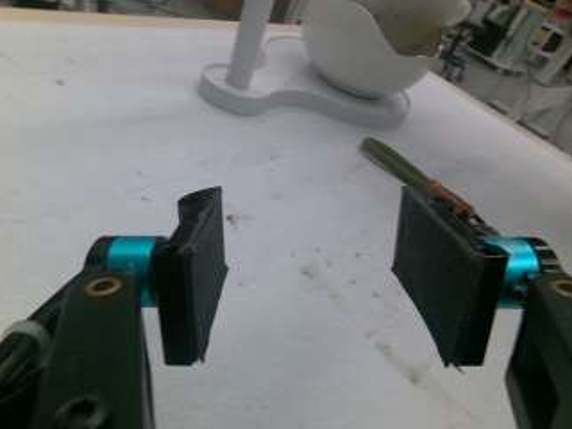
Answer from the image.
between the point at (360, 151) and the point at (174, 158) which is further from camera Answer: the point at (360, 151)
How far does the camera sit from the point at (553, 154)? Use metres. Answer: 0.516 m
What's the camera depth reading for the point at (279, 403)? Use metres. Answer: 0.148 m
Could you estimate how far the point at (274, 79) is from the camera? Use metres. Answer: 0.344 m
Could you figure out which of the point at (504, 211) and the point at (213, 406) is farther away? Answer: the point at (504, 211)
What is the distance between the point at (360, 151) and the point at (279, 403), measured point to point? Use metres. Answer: 0.227 m
